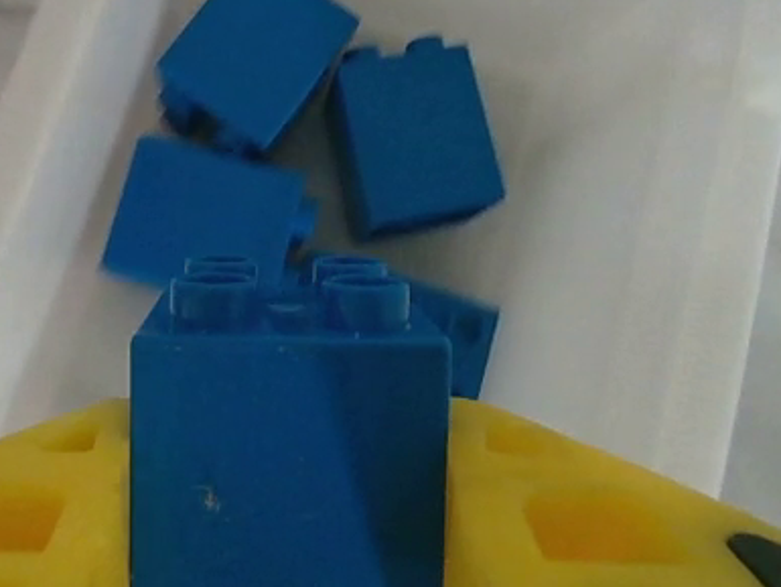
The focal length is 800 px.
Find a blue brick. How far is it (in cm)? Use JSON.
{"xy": [287, 508], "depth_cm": 7.7}
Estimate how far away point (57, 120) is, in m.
0.13
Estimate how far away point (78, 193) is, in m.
0.16
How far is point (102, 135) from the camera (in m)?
0.17
